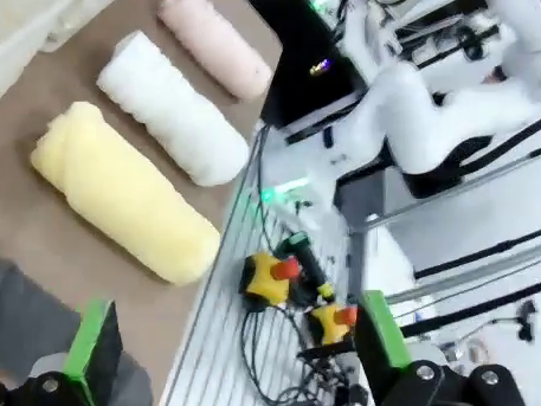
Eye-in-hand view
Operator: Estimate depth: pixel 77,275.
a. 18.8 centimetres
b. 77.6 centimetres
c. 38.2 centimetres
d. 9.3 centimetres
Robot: c.
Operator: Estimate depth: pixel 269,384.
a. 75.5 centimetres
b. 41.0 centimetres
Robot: a.
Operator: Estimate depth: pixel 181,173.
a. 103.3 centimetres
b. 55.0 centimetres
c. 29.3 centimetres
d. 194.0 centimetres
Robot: b.
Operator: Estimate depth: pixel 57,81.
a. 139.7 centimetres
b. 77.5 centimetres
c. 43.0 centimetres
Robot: c.
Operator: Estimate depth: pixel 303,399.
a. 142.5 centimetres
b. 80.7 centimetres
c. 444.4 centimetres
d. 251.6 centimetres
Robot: b.
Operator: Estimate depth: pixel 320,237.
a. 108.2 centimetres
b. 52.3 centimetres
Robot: a.
